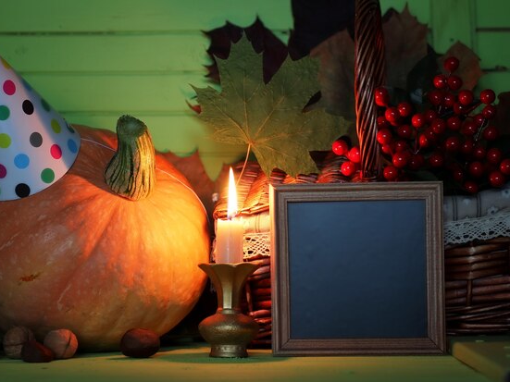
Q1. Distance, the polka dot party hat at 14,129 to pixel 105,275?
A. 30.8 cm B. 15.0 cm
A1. B

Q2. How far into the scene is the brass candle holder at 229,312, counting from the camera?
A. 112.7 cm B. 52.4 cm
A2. A

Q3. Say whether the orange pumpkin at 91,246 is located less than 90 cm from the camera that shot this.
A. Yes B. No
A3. B

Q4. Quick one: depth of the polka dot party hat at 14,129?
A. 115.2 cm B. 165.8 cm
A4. A

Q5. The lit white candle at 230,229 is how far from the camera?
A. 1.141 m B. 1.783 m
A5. A

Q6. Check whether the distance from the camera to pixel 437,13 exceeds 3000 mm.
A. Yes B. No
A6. B

